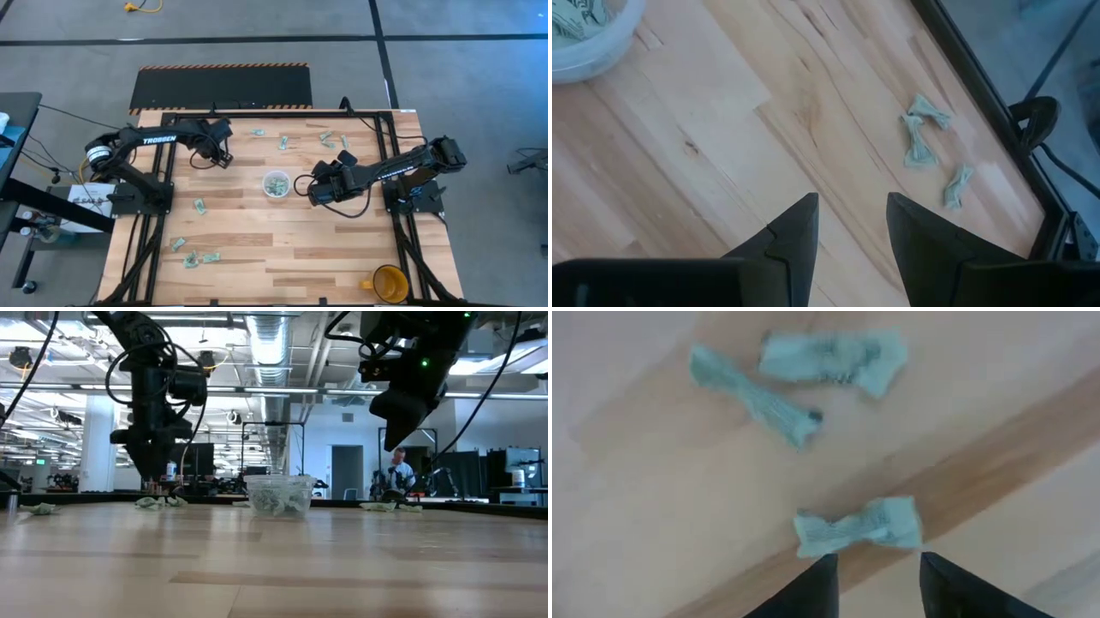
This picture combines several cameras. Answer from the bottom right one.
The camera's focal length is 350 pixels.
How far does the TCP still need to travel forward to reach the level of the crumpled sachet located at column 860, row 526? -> 4.0 cm
